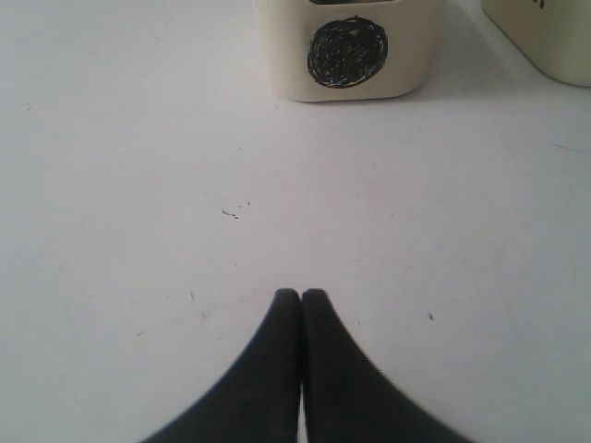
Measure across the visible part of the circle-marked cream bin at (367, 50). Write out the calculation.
Physical span ≈ 14.9 cm
Edge pixels: (263, 50), (432, 50)
Span in the image = 432 − 263 = 169 px
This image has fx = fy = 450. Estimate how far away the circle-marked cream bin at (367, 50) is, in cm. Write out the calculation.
Distance = focal length × physical span ÷ span in the image = 450 × 14.9 ÷ 169 = 39.7 cm
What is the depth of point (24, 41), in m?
0.553
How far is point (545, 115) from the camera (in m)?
0.399
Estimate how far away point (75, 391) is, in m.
0.232
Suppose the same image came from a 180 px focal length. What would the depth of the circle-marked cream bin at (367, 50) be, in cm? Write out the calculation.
Distance = focal length × physical span ÷ span in the image = 180 × 14.9 ÷ 169 = 15.9 cm
